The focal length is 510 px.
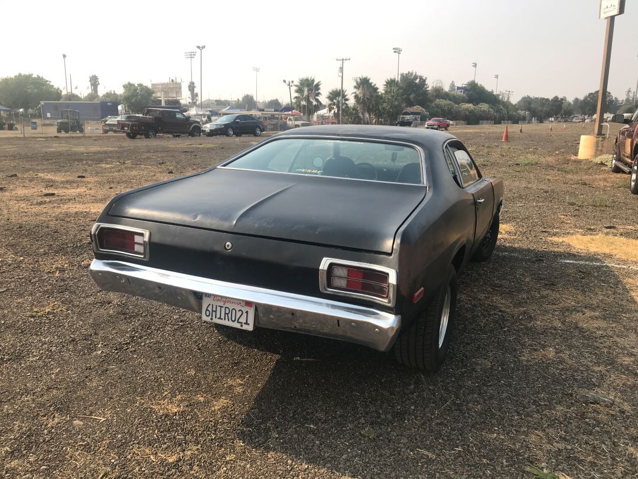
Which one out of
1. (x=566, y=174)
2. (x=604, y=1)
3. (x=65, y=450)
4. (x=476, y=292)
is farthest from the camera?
(x=604, y=1)

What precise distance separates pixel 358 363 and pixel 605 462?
54.9 inches

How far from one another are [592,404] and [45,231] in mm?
6081

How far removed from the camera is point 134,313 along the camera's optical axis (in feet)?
12.7

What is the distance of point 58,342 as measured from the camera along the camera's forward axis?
337 centimetres

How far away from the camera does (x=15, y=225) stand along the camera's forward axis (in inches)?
260

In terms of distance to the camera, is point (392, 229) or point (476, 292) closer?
point (392, 229)

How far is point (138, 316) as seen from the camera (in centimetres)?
383

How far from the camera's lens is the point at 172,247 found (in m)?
2.75

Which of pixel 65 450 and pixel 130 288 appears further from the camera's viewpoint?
pixel 130 288

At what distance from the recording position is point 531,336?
3598 mm

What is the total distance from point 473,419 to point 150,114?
29.1 metres

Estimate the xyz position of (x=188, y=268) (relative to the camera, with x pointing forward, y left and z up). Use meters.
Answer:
(2.74, 0.70, -0.16)

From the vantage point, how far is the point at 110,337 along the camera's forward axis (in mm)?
3467

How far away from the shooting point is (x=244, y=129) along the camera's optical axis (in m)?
32.3

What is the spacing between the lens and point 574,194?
31.5ft

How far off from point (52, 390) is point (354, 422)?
167cm

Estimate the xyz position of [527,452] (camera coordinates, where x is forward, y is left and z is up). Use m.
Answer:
(2.39, -0.98, -1.00)

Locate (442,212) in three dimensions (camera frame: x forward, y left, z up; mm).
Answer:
(2986, -728, 158)

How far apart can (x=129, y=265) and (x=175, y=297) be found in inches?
15.1

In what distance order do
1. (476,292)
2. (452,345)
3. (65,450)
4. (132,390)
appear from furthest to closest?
(476,292), (452,345), (132,390), (65,450)

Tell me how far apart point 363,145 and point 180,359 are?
198 cm

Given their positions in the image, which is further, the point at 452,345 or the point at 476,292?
the point at 476,292
